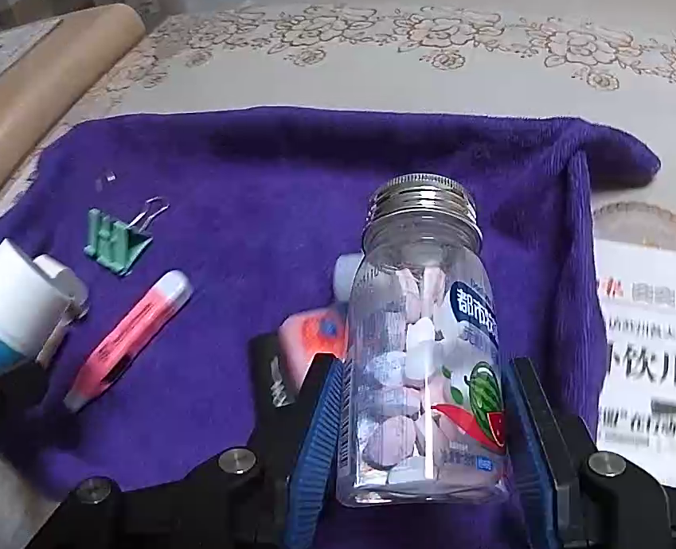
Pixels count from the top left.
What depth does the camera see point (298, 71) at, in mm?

354 millimetres

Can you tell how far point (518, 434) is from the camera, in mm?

89 millimetres

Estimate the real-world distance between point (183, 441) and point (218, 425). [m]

0.018 metres

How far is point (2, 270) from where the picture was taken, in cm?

14.1 centimetres

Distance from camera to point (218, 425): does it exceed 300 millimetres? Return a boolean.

false

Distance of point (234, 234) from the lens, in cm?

25.6 centimetres

